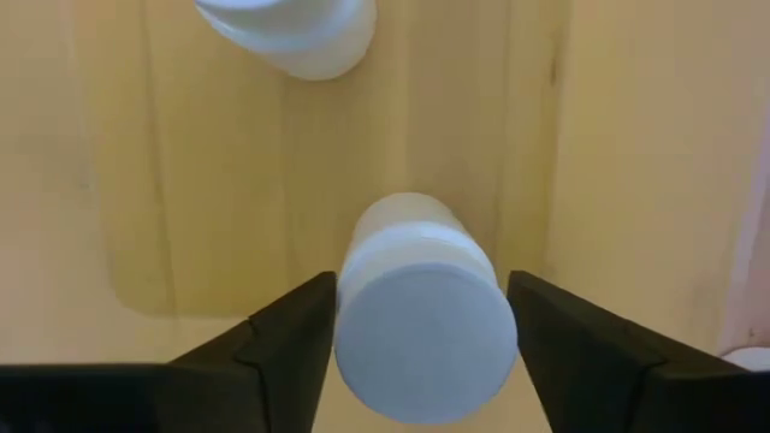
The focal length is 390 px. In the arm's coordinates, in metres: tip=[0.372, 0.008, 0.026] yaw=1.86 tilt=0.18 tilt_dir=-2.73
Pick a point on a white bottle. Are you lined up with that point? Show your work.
White bottle: at (421, 306)
Where the gripper would land: (425, 286)
Error right in the image: about -0.003 m
Error up in the image: about 0.009 m (measured parallel to the ground, though from here the point appears below the landing spot)
Image right, in the arm's axes = (cos(yaw), sin(yaw)) = (cos(1.86), sin(1.86)) = (-0.285, 0.958)
Image up, in the arm's axes = (-sin(yaw), cos(yaw)) = (-0.958, -0.285)
Move = error right * image right + error up * image up = -0.003 * (-0.285, 0.958) + 0.009 * (-0.958, -0.285) = (-0.008, -0.005) m
New position = tip + move = (0.372, 0.008) + (-0.008, -0.005) = (0.364, 0.003) m
Distance to move = sqrt((-0.008)^2 + (-0.005)^2) = 0.009 m
Lined up (within 0.02 m)? 0.009 < 0.02, so yes
